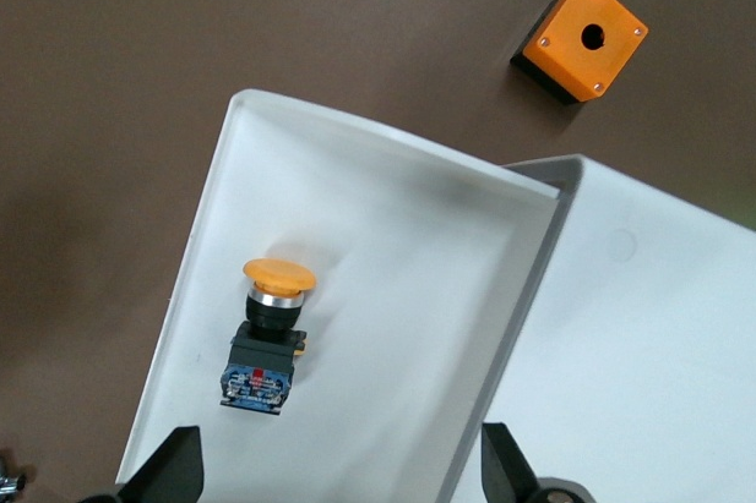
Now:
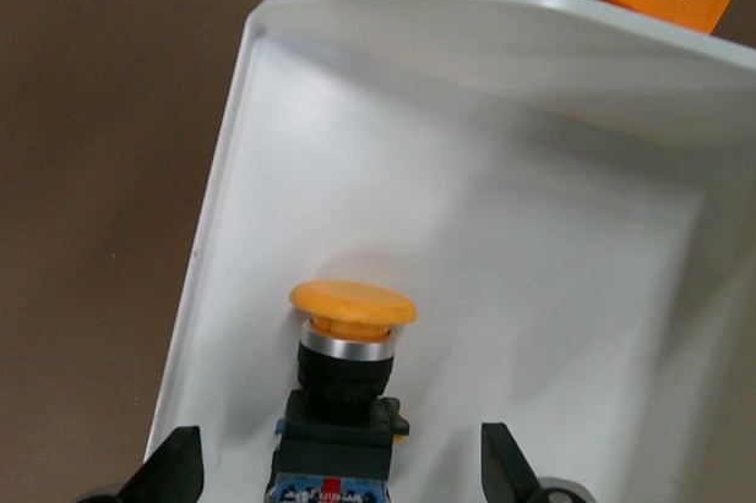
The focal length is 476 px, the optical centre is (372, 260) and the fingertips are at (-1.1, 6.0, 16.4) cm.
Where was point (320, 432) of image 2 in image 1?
[255, 344]
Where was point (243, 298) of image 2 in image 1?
[219, 264]
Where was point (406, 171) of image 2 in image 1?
[327, 197]
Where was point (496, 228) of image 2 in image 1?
[381, 236]
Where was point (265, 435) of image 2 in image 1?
[227, 344]
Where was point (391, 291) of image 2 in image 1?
[304, 268]
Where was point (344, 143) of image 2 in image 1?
[290, 177]
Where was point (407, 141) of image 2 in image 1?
[329, 178]
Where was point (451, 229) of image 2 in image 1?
[351, 234]
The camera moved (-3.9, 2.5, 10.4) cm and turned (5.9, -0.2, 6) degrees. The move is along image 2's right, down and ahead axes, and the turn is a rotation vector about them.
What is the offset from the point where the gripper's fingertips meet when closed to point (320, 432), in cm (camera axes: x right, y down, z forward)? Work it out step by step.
Same point in image 1: (255, 344)
Lens distortion: small
Without the rotation = (255, 344) rotated by (-5.9, 0.2, -6) degrees = (266, 408)
Shift in x = 266 - 320 = -54 px
Pixels from centre = 266 - 372 = -106 px
Depth = (focal length × move right - pixels from centre × move ahead) / shift = (476 × (-3.9) - (-106) × 10.4) / (-54) = (-1856.4 - (-1102.4)) / (-54) = -754 / (-54) = 14.0 cm
Right of the camera = (x - centre x) × depth / focal length = (320 - 372) × 14.0 / 476 = -1.5 cm
Down from the camera = (y - centre y) × depth / focal length = (432 - 260) × 14.0 / 476 = 5.1 cm
Offset = (right, down, depth) - fingertips = (-1.5, 5.1, 14.0) - (-1.1, 6.0, 16.4) = (-0.4, -0.9, -2.4) cm
Between the fingers? maybe
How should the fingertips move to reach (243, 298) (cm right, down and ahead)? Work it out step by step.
Same point in image 1: (219, 264)
Lens distortion: small
Without the rotation = (219, 264) rotated by (-5.9, 0.2, -6) degrees = (223, 329)
Shift in y = 329 - 298 = 31 px
Pixels from centre = 329 - 260 = 69 px
Depth = (focal length × move down - pixels from centre × move ahead) / shift = (476 × 2.5 - 69 × 10.4) / 31 = (1190 - 717.6) / 31 = 472.4 / 31 = 15.2 cm
Right of the camera = (x - centre x) × depth / focal length = (243 - 372) × 15.2 / 476 = -4.1 cm
Down from the camera = (y - centre y) × depth / focal length = (298 - 260) × 15.2 / 476 = 1.2 cm
Offset = (right, down, depth) - fingertips = (-4.1, 1.2, 15.2) - (-1.1, 6.0, 16.4) = (-3.0, -4.8, -1.2) cm
Between the fingers? no
